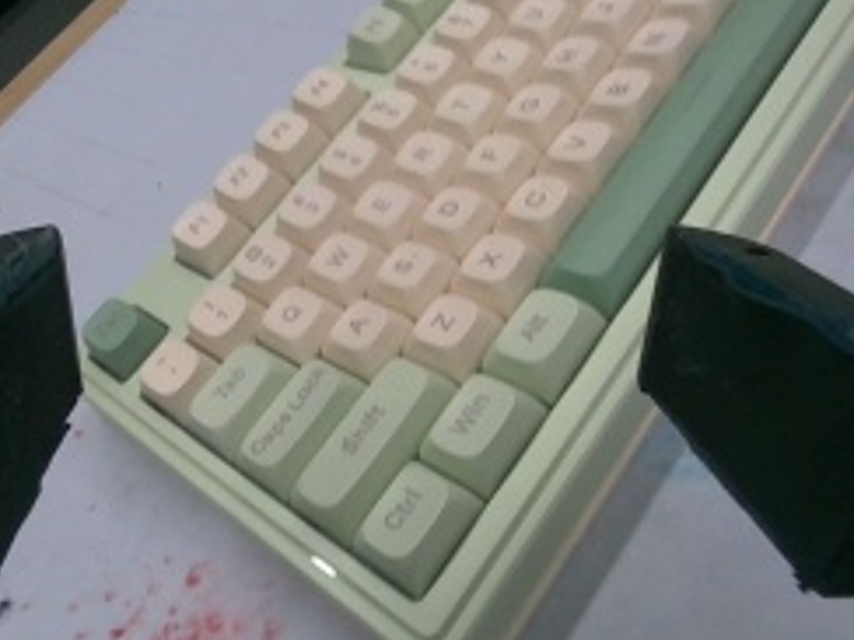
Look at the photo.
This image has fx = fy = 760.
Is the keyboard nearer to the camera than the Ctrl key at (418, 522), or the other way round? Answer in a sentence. Comparing the Ctrl key at (418, 522) and the keyboard, the smaller distance from the camera belongs to the Ctrl key.
